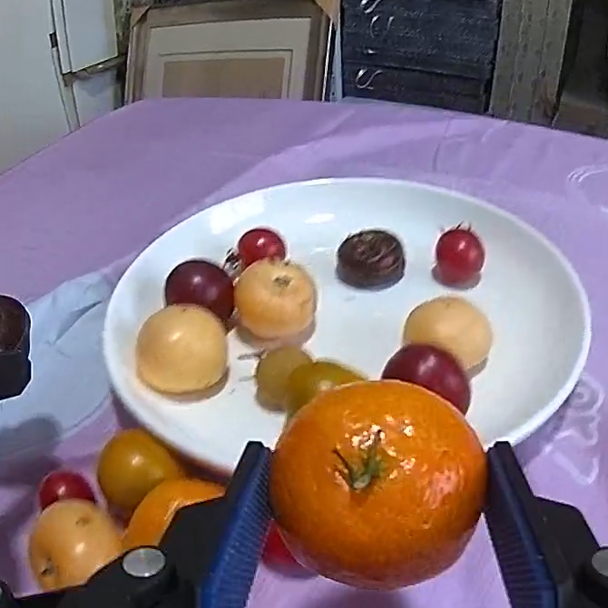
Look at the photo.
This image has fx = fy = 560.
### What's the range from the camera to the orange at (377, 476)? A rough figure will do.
~10 cm.

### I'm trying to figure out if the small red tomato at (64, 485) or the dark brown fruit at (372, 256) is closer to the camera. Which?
The small red tomato.

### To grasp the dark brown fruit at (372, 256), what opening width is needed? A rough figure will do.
~4 cm.

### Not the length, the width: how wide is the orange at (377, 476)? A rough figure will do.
~4 cm.

